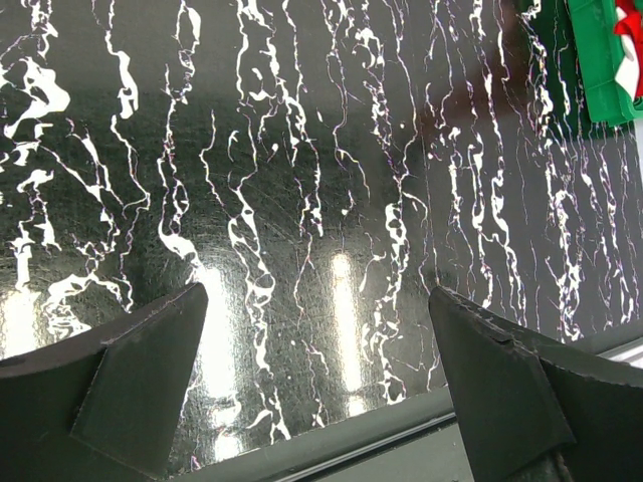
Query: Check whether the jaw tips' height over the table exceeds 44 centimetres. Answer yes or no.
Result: No.
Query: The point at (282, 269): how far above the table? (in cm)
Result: 0.0 centimetres.
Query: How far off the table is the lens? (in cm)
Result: 32.3 centimetres.
